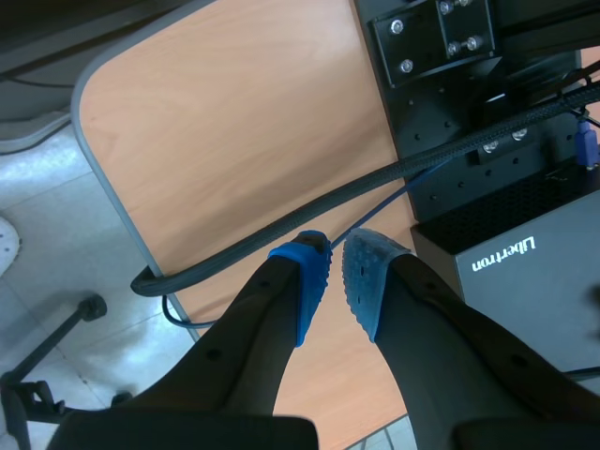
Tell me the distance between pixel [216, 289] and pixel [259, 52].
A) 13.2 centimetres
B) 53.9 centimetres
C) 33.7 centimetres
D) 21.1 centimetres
D)
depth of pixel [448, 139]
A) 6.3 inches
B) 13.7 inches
B)
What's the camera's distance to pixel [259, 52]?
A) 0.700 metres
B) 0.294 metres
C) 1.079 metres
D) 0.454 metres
B)
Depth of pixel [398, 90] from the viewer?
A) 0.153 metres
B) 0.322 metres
B)
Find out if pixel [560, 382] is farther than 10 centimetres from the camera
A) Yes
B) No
B)
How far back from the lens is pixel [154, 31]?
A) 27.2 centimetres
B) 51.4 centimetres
A)
